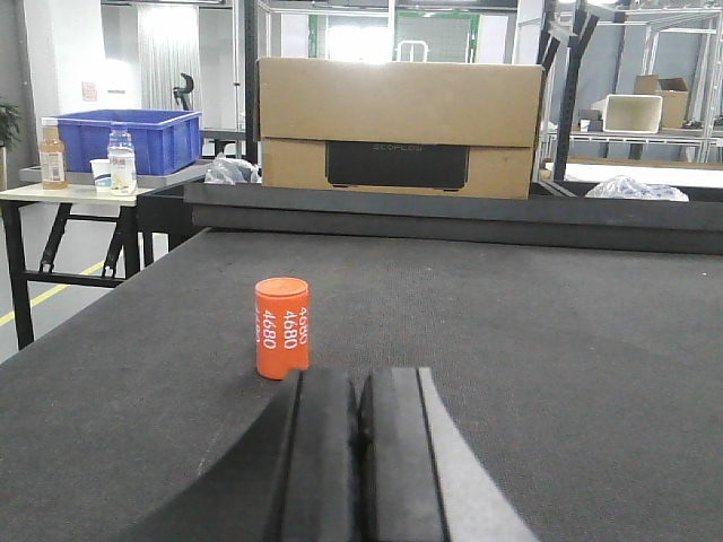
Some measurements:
Q: Is the point at column 629, row 289 nearer the camera than the point at column 22, row 489 is? Answer yes or no.
A: No
Q: Does the gap between the lens and the bin at column 154, row 145 exceed 140 in? Answer yes or no. (Use 'skip' if it's out of view.)
A: No
